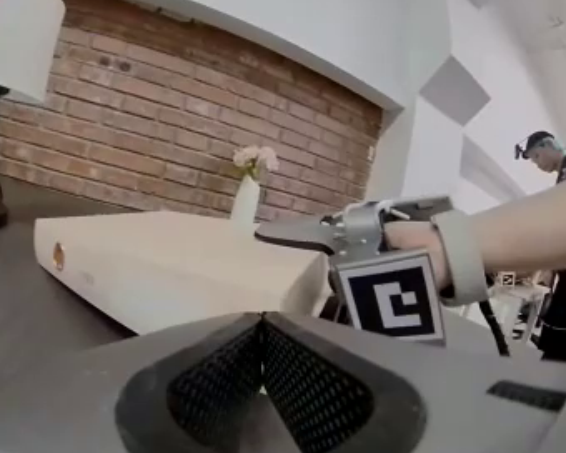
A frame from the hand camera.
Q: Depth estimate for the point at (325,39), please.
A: 0.758m.
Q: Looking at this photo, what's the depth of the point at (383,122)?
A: 1.082m.
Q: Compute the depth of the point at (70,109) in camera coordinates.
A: 0.573m.
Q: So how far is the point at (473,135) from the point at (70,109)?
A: 1.874m.
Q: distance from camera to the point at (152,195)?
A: 0.748m.
